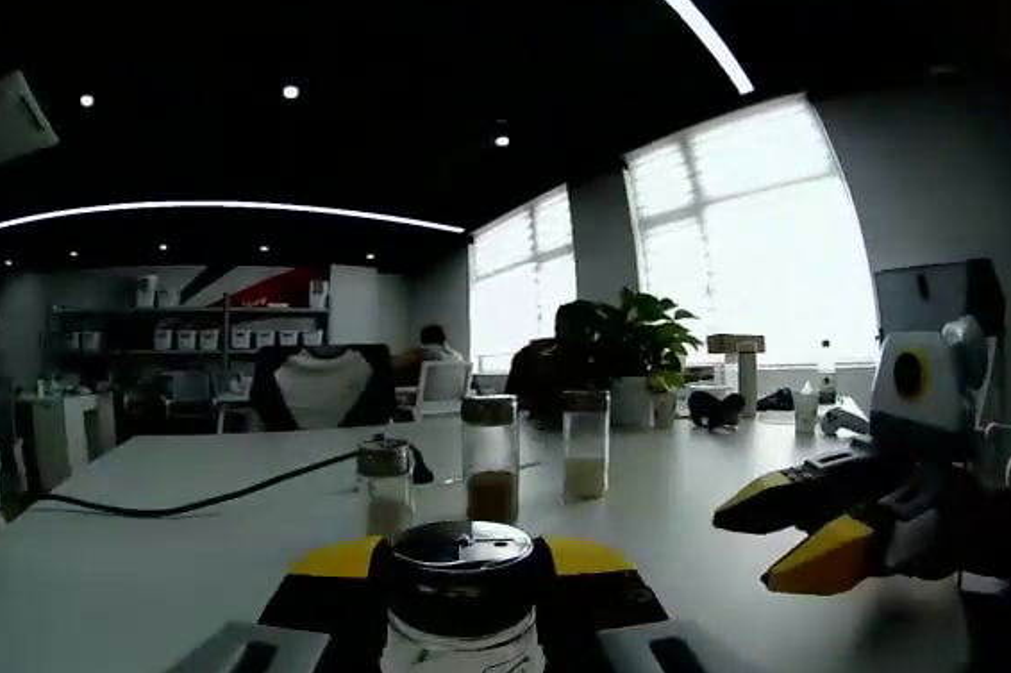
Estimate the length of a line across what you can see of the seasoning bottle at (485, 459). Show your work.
Physical size ~ 5.2 cm
Edges: (463, 460), (518, 458)
Size in pixels = sqrt((518 - 463)**2 + (460 - 458)**2) = 55 px
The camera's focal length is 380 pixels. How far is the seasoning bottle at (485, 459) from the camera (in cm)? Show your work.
Depth = focal length * physical size / size in pixels = 380 * 5.2 / 55 = 35.9 cm
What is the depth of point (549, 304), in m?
3.402
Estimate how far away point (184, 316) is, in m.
3.901
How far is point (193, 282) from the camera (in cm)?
409.6
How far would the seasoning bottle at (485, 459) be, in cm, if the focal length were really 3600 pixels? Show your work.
Depth = focal length * physical size / size in pixels = 3600 * 5.2 / 55 = 340.4 cm
